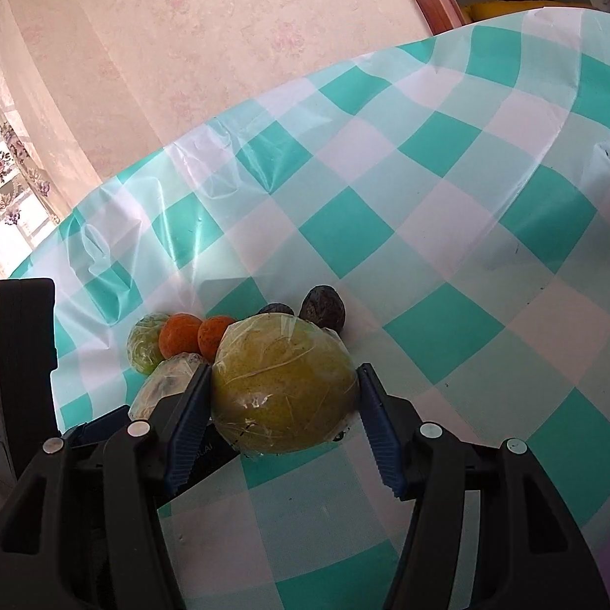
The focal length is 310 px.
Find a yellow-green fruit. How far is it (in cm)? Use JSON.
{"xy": [284, 381], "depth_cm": 9.8}
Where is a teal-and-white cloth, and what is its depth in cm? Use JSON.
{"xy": [482, 182], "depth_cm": 17.1}
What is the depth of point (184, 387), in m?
0.18
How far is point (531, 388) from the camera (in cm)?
10.7
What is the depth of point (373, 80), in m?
0.24
